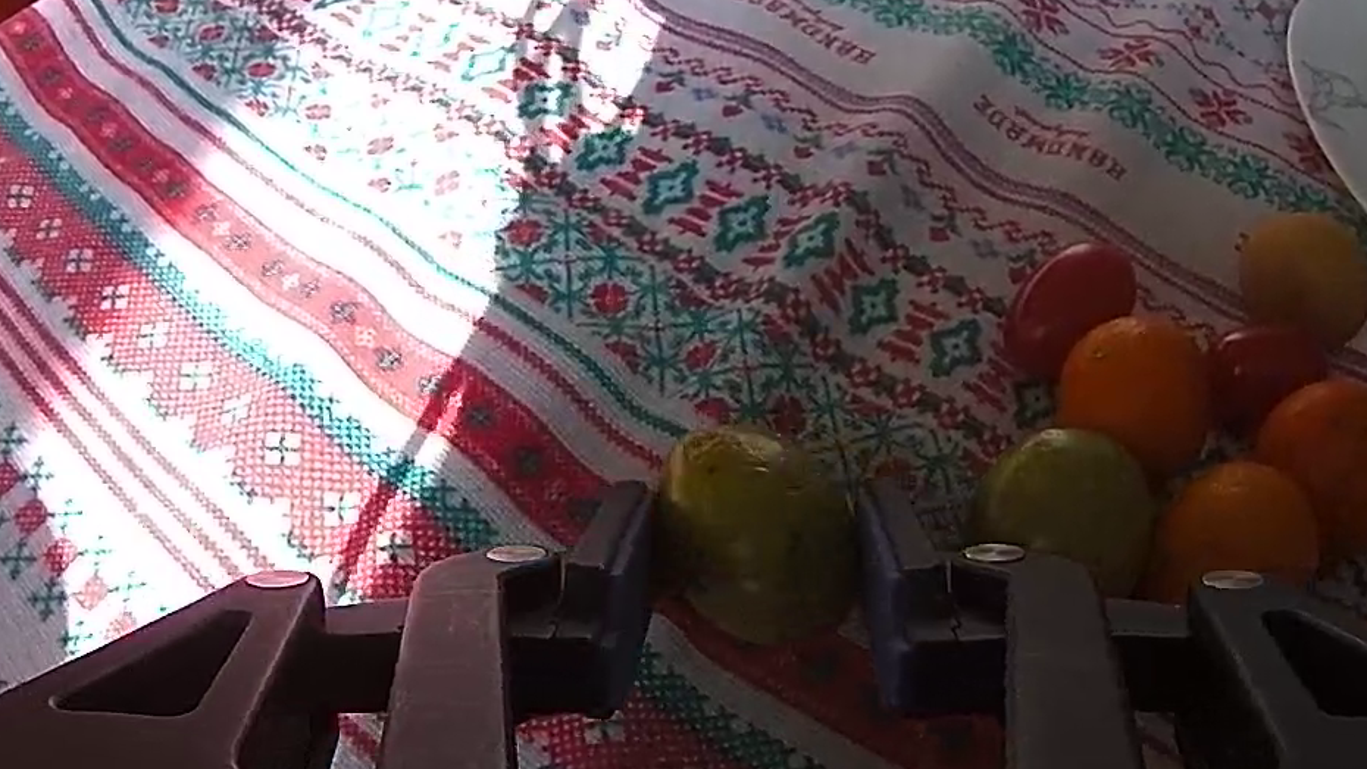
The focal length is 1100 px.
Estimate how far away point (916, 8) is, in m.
0.286
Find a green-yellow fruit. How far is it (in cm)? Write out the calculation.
Position in the image: (760, 527)
Opposite edges: (758, 430), (758, 646)
Size in the image = 646 − 430 = 216 px
Actual size ≈ 2.8 cm
Depth = focal length × actual size / size in the image = 1100 × 2.8 / 216 = 14.3 cm
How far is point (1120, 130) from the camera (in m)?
0.252
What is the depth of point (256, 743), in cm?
6.9
